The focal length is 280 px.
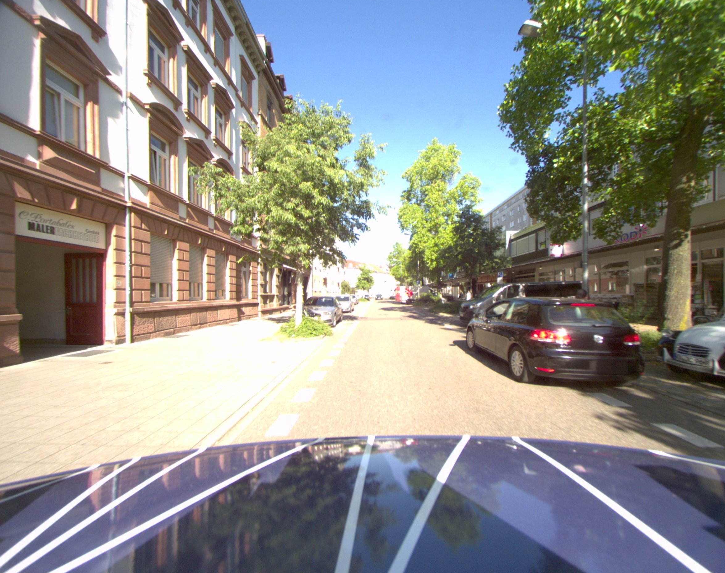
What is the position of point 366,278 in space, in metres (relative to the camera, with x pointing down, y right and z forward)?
(-1.55, 0.93, 59.11)

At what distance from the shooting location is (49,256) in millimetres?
8396

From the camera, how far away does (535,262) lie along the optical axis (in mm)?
20333

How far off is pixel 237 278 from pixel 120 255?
22.8 ft

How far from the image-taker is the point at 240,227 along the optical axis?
935cm

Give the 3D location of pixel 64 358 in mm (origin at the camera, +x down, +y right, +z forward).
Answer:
(1777, -7302, 7130)

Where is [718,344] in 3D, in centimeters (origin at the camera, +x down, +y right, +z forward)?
(92, 565, 423)

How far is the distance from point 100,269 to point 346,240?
7500 millimetres

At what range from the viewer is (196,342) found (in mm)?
9488

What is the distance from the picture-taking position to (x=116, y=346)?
322 inches

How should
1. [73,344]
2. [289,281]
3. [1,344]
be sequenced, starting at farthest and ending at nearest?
1. [289,281]
2. [73,344]
3. [1,344]

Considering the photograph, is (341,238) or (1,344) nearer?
(1,344)

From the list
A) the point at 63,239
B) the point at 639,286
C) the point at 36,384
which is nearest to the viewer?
the point at 36,384

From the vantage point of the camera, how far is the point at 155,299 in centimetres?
989

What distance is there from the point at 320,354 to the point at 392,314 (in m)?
13.3

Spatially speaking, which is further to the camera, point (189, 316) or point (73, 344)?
point (189, 316)

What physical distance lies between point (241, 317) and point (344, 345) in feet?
28.7

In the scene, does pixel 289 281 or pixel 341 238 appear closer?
pixel 341 238

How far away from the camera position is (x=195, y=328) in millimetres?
11543

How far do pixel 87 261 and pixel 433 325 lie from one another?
504 inches

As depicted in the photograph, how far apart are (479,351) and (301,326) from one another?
6150mm

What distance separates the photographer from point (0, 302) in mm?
5819

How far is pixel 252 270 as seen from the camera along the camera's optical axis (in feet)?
55.9
